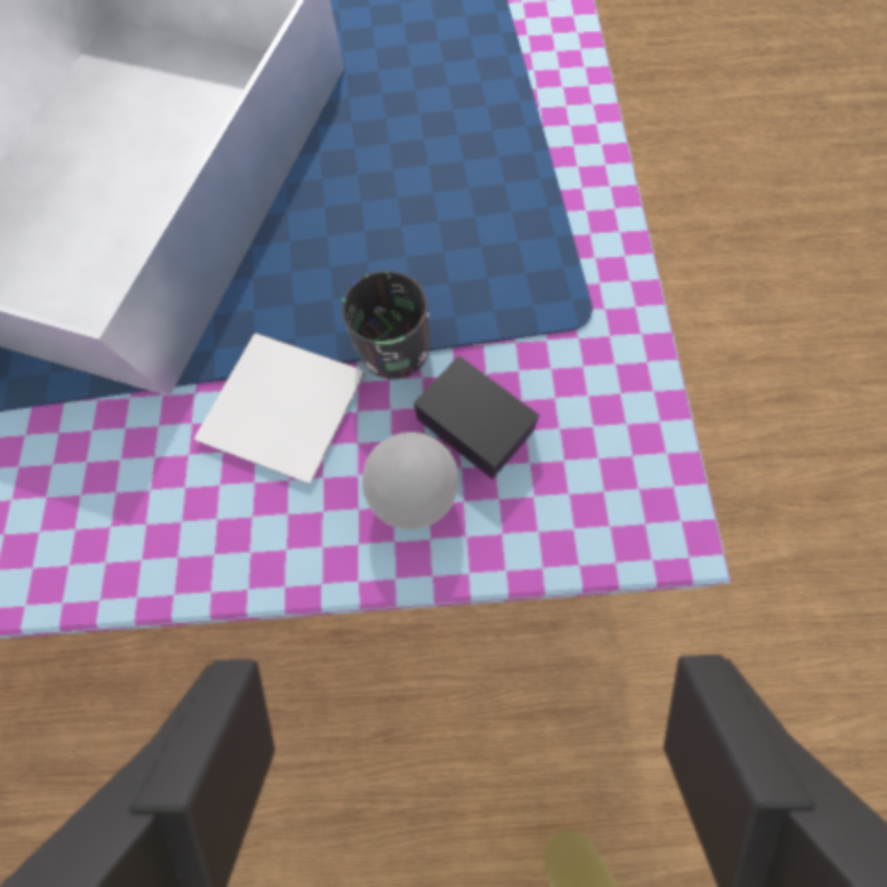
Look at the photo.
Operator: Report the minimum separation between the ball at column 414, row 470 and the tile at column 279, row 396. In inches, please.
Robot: 1.1
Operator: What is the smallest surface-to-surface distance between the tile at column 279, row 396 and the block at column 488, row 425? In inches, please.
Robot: 1.3
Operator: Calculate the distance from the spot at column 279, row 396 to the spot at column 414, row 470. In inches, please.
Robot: 3.5
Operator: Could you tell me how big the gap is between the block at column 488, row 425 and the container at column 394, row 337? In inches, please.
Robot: 0.6
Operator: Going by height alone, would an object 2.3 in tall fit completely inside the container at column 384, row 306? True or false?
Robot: False
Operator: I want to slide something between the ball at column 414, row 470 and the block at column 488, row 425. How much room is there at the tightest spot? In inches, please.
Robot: 0.3
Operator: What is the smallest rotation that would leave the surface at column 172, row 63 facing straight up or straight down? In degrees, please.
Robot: 0
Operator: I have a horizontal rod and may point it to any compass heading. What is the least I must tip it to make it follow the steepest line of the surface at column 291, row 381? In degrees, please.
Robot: 0
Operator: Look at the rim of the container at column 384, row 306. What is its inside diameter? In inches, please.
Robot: 1.4
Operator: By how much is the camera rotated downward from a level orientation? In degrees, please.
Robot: 70
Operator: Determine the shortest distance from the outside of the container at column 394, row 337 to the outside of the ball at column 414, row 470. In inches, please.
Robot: 1.4
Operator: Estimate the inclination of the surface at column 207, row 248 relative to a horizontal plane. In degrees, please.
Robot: 90
